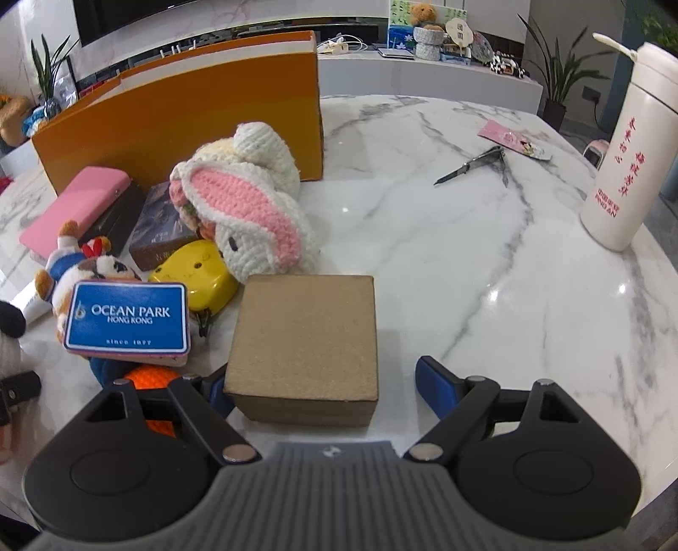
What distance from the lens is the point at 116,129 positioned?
20.1 centimetres

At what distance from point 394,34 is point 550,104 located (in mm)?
894

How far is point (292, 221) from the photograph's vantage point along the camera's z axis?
0.146 m

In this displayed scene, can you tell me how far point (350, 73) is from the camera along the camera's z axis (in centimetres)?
116.1

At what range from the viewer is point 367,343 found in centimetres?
11.1

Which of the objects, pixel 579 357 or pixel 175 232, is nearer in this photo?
pixel 579 357

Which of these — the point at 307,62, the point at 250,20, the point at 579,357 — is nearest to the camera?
the point at 579,357

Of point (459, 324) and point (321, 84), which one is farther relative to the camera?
point (321, 84)

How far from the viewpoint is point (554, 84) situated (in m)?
1.115

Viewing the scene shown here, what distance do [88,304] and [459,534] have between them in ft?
0.506

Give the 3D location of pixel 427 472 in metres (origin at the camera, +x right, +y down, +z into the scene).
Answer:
(0.017, 0.034, 0.049)

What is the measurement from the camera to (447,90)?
47.16 inches

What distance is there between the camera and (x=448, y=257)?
0.695 ft

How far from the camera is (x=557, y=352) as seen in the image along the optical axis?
16.0 centimetres

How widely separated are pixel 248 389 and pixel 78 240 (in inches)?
7.53

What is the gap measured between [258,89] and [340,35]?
148.6cm

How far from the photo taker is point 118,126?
200mm

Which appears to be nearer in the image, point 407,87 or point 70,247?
point 70,247

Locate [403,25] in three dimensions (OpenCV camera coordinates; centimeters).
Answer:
(33.7, -125.5, 112.0)

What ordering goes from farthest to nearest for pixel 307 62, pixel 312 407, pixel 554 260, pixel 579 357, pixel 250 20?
pixel 250 20 > pixel 554 260 > pixel 307 62 > pixel 579 357 > pixel 312 407

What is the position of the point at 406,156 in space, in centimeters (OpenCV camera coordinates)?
(7.5, -13.3, 30.3)

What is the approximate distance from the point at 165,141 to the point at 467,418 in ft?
0.916

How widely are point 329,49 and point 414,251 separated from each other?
4.610 feet
